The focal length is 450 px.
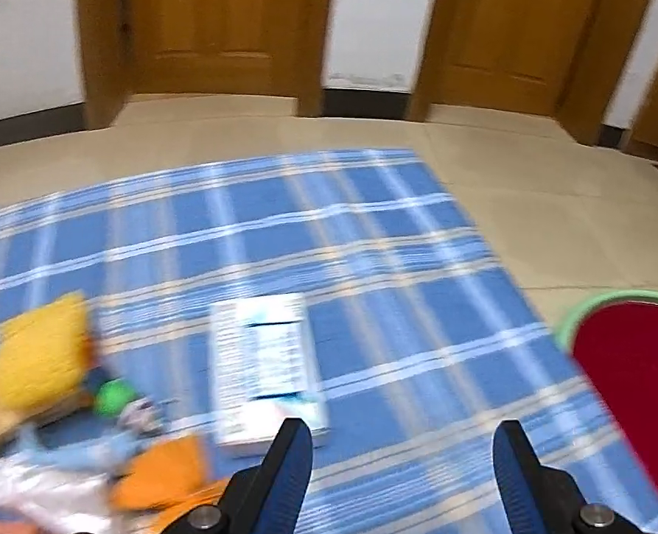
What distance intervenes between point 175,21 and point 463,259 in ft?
6.19

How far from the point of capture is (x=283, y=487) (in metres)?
0.09

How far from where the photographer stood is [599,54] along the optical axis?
1.68 m

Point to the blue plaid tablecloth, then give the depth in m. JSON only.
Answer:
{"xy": [340, 239], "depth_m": 0.326}

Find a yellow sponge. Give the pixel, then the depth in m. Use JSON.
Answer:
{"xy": [38, 353], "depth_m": 0.191}

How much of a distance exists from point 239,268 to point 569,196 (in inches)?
60.65

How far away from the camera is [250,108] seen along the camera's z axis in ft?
5.82

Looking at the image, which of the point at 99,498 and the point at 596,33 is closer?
the point at 99,498

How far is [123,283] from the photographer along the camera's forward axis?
28.5cm

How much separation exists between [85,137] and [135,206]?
1594mm

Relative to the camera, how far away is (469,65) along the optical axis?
72.86 inches

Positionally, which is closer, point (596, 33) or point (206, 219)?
point (206, 219)

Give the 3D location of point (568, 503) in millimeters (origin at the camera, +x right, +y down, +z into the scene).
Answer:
(45, 46, 70)

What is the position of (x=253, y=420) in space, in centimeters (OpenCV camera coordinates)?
(-3.6, 7.0, 20.0)

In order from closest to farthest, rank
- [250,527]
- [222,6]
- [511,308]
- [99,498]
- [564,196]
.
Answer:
[250,527], [99,498], [511,308], [564,196], [222,6]

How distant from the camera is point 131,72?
180.0cm

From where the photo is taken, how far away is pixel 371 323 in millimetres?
269

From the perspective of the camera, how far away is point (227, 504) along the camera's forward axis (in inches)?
3.18

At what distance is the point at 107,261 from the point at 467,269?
0.26 m
